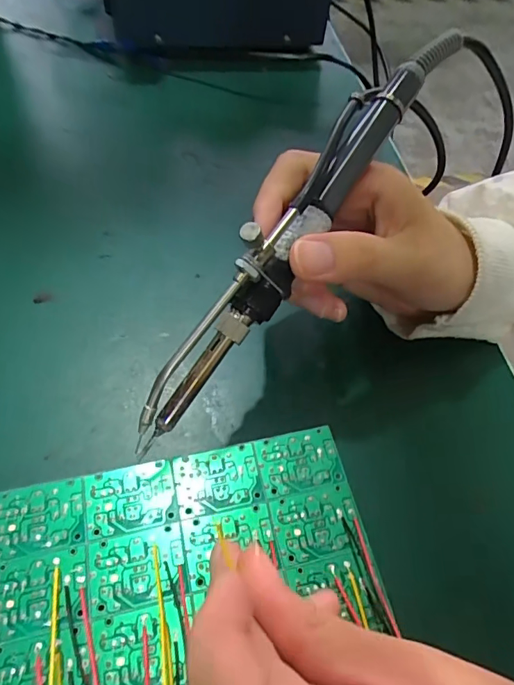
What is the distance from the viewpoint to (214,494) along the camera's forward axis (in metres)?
0.188

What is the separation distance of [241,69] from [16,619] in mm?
373

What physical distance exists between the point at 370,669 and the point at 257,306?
11.6 centimetres

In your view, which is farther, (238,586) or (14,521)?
(14,521)

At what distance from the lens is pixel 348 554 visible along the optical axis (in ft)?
0.590

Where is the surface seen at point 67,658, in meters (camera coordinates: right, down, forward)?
(-0.062, 0.104, 0.154)

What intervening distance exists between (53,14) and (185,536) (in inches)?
17.98

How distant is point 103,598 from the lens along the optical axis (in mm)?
165

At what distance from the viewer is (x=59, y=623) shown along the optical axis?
0.523 ft

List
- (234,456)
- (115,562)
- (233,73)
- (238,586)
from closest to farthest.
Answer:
(238,586)
(115,562)
(234,456)
(233,73)

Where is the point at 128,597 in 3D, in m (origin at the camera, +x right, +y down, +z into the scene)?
(-0.046, 0.090, 0.166)

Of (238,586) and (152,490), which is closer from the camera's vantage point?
(238,586)

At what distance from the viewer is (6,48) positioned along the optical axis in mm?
384

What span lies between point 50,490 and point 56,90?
12.80 inches

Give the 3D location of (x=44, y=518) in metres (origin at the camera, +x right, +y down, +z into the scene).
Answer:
(-0.080, 0.067, 0.177)

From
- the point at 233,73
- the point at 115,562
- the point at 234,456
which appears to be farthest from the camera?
the point at 233,73

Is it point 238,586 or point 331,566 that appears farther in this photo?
point 331,566

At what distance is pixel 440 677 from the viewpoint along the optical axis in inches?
4.47

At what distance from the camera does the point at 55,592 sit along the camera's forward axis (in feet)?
0.540

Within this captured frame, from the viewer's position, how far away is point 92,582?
0.167 m

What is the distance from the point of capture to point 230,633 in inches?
3.89

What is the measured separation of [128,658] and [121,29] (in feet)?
1.386

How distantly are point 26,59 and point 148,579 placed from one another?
0.407m
